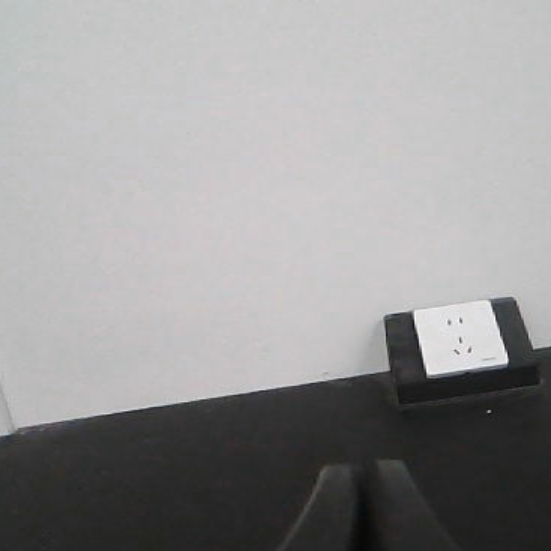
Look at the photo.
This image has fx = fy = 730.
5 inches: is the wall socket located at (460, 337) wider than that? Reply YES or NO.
NO
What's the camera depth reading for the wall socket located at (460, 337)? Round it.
30 inches
